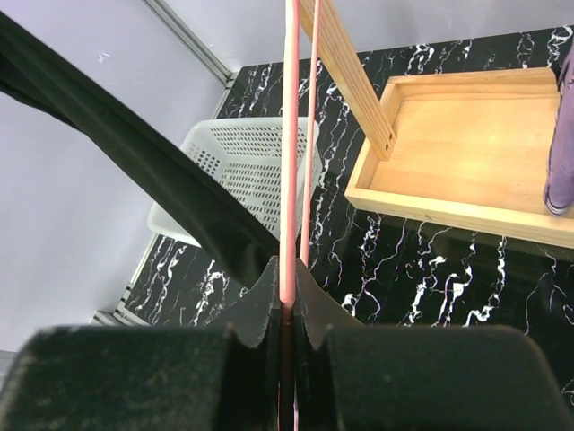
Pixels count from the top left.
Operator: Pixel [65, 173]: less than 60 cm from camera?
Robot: Nope
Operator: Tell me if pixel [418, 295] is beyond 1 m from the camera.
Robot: Nope
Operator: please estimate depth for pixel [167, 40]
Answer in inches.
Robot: About 34.7 in
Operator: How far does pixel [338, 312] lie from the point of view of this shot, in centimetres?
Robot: About 8.6 cm
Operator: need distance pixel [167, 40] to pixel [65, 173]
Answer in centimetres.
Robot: About 41.5 cm
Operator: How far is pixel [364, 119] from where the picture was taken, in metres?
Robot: About 0.522 m
